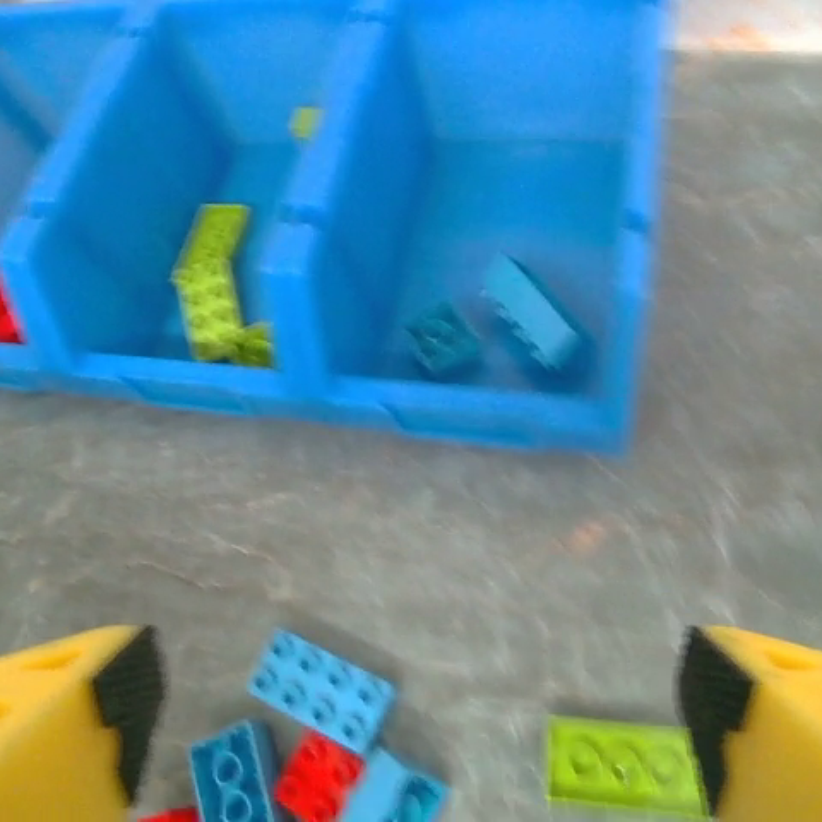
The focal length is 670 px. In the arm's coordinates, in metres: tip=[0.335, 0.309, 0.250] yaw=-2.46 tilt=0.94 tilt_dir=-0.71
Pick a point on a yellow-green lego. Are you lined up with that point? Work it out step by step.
Yellow-green lego: at (625, 766)
Going straight down, the gripper lands at: (539, 714)
Gap right in the image ≈ 0.034 m
Gap up in the image ≈ -0.020 m
Image right, in the arm's axes = (cos(yaw), sin(yaw)) = (cos(-2.46), sin(-2.46)) = (-0.777, -0.630)
Image up, in the arm's axes = (-sin(yaw), cos(yaw)) = (0.630, -0.777)
Move = gap right × image right + gap up × image up = 0.034 × (-0.777, -0.630) + (-0.020) × (0.630, -0.777) = (-0.039, -0.006) m
Target = tip + move = (0.335, 0.309) + (-0.039, -0.006) = (0.296, 0.303) m
Length of the move = √((-0.039)² + (-0.006)²) = 0.039 m
Lined up (within 0.02 m)? 0.039 ≥ 0.02, so no
